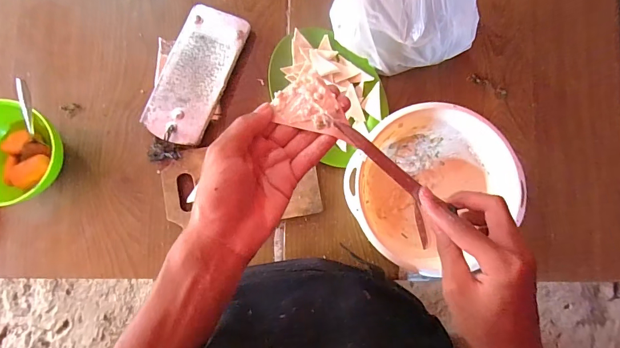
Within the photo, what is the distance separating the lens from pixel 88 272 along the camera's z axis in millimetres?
614

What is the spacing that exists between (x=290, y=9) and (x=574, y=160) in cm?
56.6

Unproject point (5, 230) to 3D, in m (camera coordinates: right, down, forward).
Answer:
(-0.486, 0.091, 0.604)

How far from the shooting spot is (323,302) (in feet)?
1.186

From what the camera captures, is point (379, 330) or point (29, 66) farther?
point (29, 66)

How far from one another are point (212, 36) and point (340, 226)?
386mm

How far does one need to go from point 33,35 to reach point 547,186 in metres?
0.922

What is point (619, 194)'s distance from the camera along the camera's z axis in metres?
0.666

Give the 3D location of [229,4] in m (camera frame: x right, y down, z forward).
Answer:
(-0.140, -0.297, 0.660)

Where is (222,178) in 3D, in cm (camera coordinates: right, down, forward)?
(-6.3, 0.3, 27.3)

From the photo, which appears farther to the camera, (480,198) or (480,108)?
(480,108)

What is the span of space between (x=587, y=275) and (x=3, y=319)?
1664mm

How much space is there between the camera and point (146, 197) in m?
0.625

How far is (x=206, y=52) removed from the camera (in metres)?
0.632

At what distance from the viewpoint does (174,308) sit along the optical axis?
27.1 centimetres

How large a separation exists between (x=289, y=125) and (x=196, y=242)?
0.117 m

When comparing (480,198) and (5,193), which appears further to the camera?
(5,193)

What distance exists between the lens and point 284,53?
628 millimetres

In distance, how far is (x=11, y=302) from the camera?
1279mm

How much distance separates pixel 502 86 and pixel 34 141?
785mm

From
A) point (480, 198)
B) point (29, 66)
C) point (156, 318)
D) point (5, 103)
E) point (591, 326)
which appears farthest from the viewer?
point (591, 326)

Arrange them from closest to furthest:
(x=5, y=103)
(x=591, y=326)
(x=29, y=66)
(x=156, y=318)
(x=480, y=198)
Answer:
1. (x=156, y=318)
2. (x=480, y=198)
3. (x=5, y=103)
4. (x=29, y=66)
5. (x=591, y=326)

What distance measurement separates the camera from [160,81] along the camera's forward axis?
627 millimetres
